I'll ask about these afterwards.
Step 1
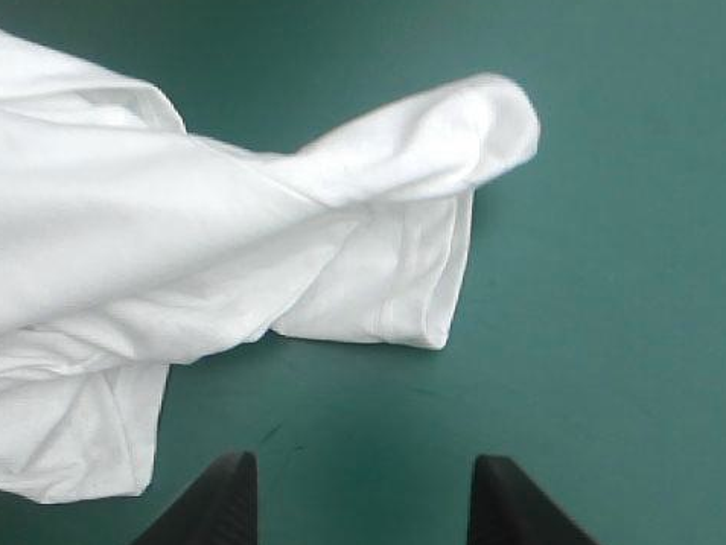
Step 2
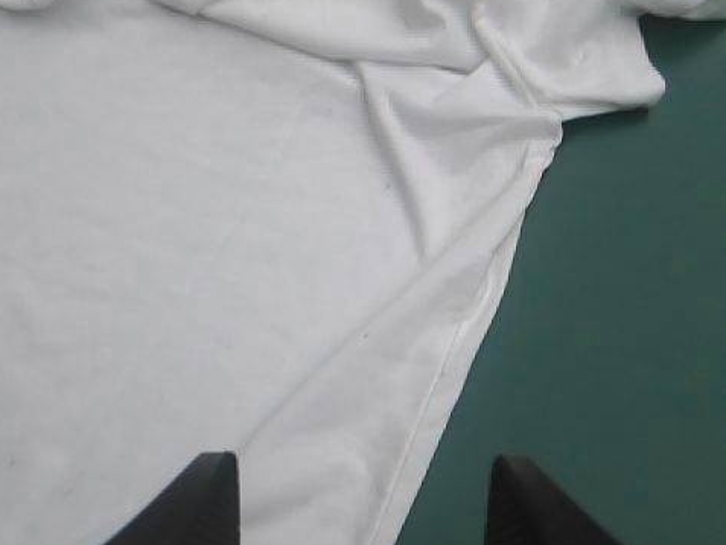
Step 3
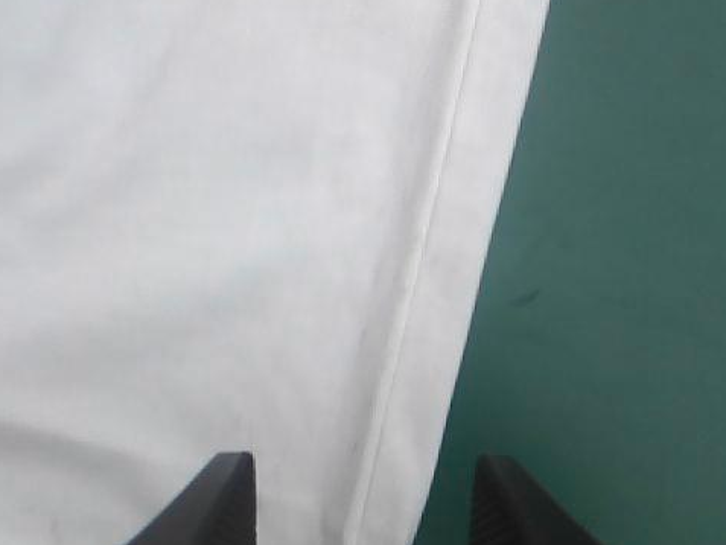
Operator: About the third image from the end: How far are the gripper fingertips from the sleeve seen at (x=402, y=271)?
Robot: ~199 mm
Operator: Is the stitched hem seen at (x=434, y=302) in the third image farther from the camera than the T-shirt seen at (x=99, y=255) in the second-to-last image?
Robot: no
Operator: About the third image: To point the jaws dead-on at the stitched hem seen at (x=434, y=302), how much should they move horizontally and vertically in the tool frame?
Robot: right by 21 mm and up by 1 mm
